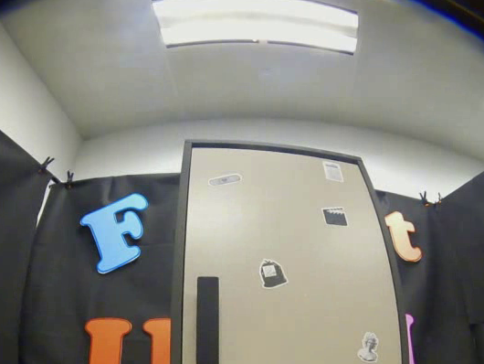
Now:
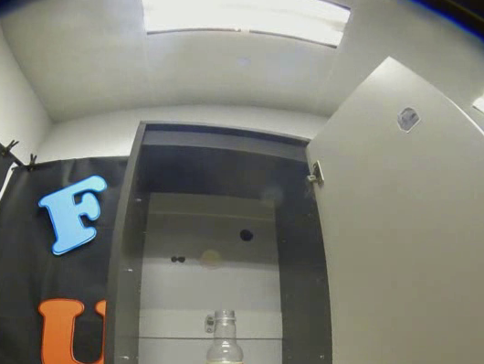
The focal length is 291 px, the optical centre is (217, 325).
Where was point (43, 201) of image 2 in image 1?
[84, 219]
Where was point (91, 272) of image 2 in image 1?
[139, 291]
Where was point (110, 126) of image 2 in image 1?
[143, 143]
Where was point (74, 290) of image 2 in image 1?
[121, 309]
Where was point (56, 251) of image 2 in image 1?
[100, 269]
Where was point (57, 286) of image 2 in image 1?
[104, 305]
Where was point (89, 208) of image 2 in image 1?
[132, 227]
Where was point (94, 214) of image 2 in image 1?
[137, 233]
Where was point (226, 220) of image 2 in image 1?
hidden
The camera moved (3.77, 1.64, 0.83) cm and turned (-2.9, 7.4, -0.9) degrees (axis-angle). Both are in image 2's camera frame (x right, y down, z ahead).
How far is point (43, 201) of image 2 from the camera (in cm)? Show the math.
Match in image 1: (84, 219)
Lens distortion: too large to triangulate
Depth by eye ≈ 87.9 cm
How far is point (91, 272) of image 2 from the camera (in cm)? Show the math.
Match in image 1: (139, 291)
Lens distortion: too large to triangulate
Depth by eye ≈ 87.3 cm
